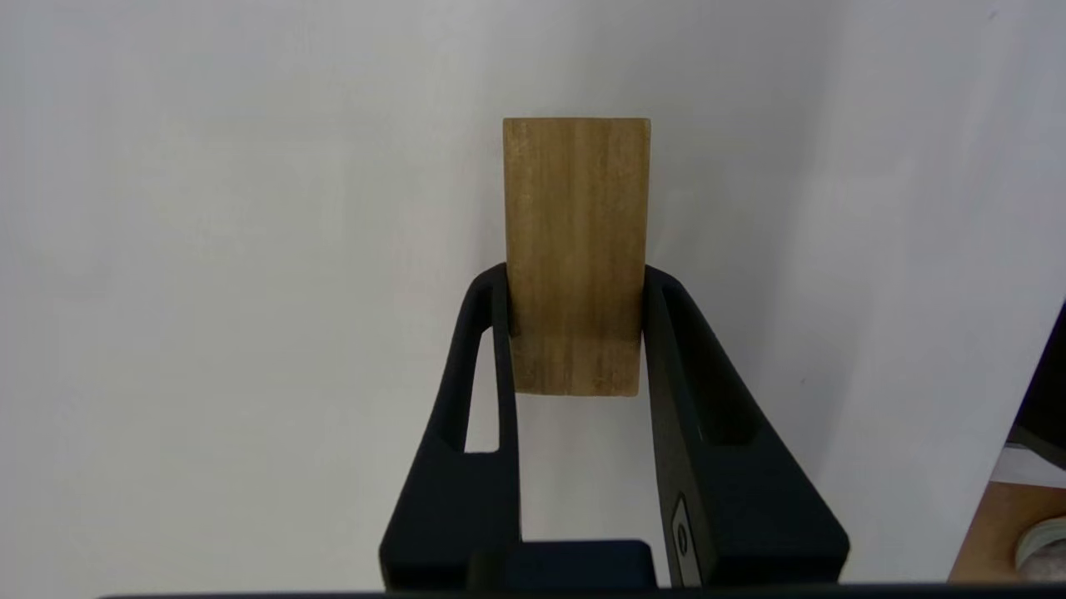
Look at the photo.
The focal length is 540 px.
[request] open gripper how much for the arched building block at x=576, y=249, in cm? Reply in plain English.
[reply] I'd say 2.8 centimetres.
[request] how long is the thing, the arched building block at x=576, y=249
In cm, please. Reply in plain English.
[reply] 5.7 centimetres, roughly.
